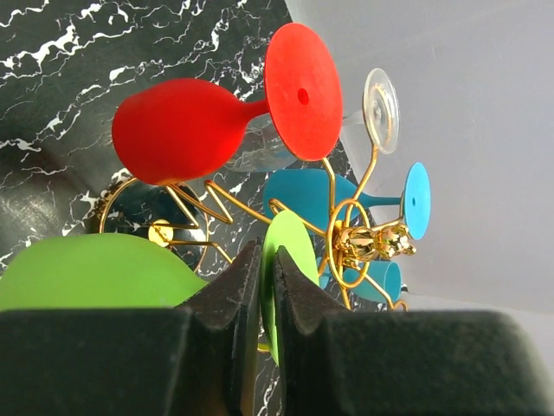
Estimate the distance between the camera and the spot at pixel (105,210). Give it in centimeters. Tell me briefly.
=> Maybe 38.0 cm.
What is the depth value of the spot at pixel (492,56)? Give it in centimeters. Tell me briefly.
=> Approximately 60.5 cm.
how far away is the spot at pixel (492,56) from the spot at pixel (107,380)
Give it in centimeters. Tell me briefly.
=> My estimate is 76.7 cm.
